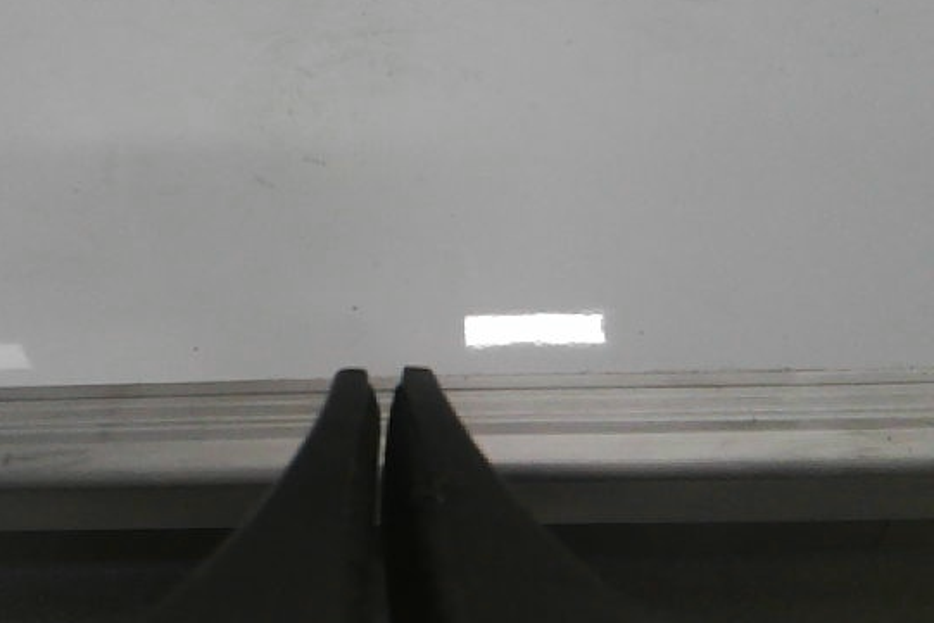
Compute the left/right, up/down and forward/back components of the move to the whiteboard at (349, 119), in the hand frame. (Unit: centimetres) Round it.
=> Left 1 cm, up 2 cm, forward 8 cm
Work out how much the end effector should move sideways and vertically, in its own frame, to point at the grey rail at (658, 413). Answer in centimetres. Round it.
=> Right 6 cm, down 4 cm
